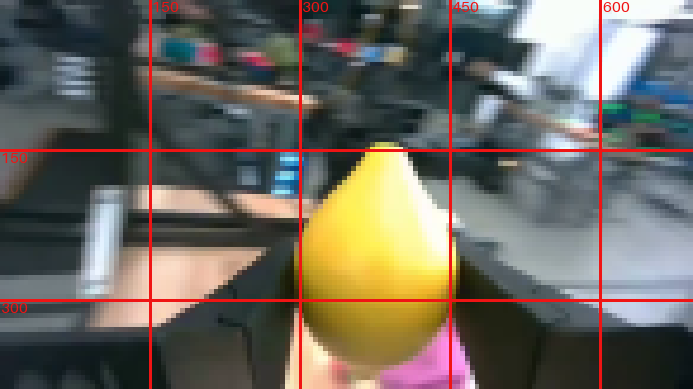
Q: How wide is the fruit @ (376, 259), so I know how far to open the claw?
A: That'd be about 4.3 centimetres.
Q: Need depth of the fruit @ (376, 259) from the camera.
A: I'd estimate 8.1 centimetres.
